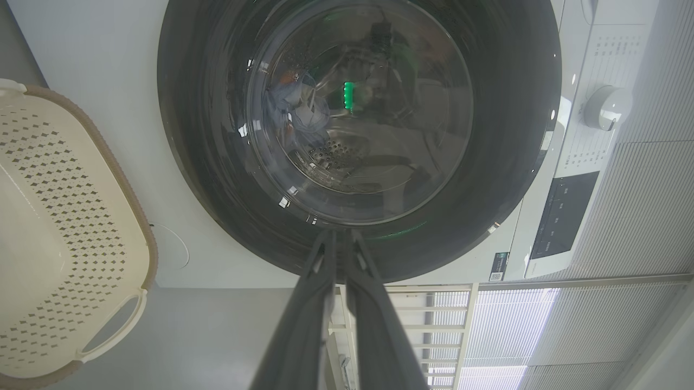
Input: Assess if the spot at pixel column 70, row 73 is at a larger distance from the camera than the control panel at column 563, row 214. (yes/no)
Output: no
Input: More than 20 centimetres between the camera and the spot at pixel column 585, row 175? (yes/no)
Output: yes
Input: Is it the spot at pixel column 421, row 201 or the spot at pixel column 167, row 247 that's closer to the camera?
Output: spot at pixel column 421, row 201
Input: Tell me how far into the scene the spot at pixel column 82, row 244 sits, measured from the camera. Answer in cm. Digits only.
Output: 38.3
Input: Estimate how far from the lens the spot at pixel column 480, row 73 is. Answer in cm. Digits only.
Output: 30.9
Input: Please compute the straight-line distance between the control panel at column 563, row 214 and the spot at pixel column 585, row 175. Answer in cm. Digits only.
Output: 7.0
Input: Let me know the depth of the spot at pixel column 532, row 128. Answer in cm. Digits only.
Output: 31.3
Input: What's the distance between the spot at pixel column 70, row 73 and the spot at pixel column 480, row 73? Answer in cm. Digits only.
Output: 54.4
